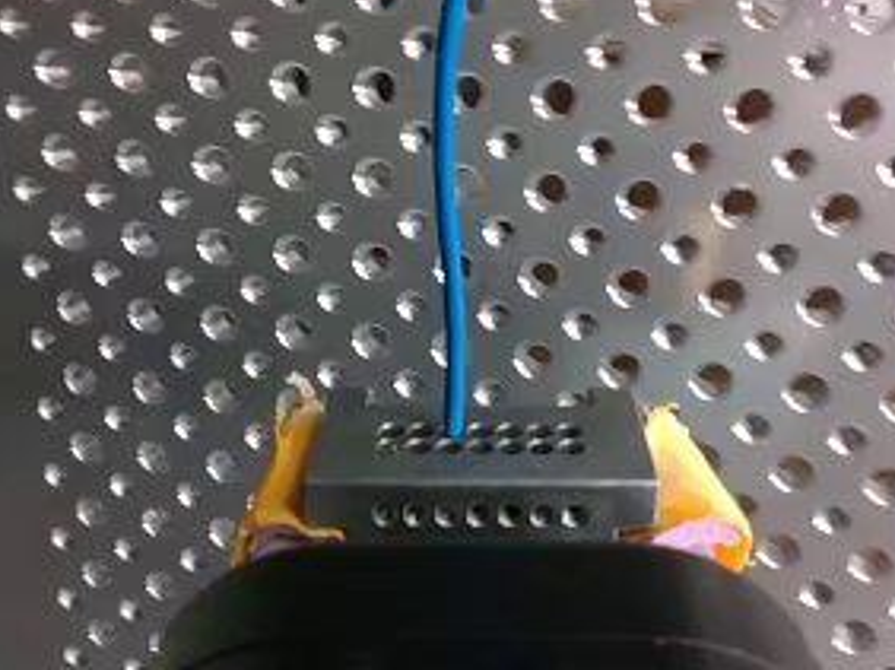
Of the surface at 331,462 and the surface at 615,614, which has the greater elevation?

The surface at 615,614

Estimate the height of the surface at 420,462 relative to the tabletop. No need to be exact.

11 cm

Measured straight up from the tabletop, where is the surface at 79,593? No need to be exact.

0 cm

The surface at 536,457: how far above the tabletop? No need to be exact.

10 cm

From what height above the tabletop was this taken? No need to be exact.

21 cm

